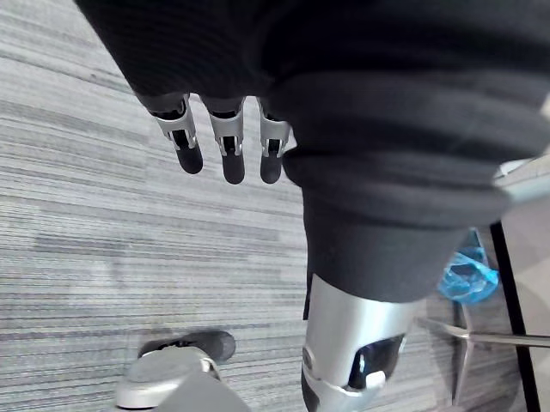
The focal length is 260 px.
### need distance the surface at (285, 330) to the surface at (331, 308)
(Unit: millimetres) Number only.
590

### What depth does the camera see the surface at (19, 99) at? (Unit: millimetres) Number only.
485

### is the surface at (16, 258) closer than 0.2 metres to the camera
No

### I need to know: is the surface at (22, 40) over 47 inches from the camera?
No

